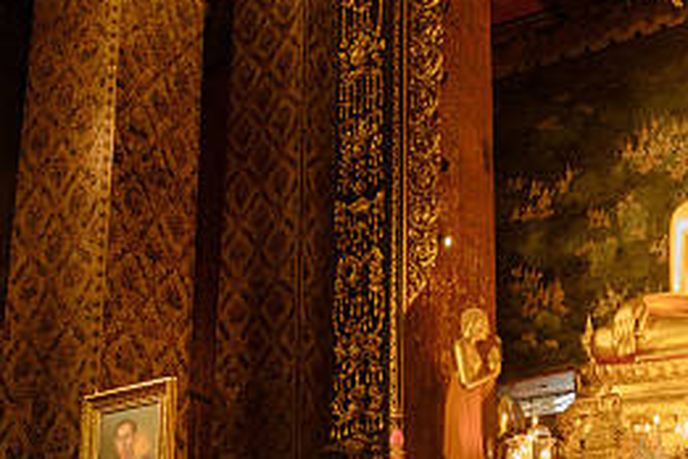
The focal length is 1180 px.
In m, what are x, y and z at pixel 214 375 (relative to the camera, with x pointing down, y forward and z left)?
(1.02, 8.27, 0.90)

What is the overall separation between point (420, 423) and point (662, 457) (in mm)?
1932

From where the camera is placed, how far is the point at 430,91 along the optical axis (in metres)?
8.22

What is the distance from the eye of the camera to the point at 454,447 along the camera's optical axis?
767 centimetres

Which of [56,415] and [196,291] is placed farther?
[196,291]

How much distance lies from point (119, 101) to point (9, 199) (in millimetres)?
3455

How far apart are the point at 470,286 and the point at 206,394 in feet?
6.75

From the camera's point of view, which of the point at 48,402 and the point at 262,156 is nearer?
the point at 48,402

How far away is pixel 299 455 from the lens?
7586mm

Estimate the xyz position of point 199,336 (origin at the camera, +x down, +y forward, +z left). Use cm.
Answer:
(80, 884, 107)

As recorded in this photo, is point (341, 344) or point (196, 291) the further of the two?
point (196, 291)

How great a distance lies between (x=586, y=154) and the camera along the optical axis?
39.7 feet

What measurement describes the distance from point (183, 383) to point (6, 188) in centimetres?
388

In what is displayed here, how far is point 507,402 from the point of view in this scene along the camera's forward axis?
6.42 metres

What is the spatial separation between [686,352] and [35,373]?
4.01 meters

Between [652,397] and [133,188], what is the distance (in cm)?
348

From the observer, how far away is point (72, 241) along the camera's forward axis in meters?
7.47

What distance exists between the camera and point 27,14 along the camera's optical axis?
11087 millimetres

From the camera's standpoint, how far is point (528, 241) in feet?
39.9

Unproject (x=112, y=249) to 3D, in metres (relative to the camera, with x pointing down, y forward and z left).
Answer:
(0.13, 7.26, 1.39)

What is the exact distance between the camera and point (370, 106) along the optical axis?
26.9 feet
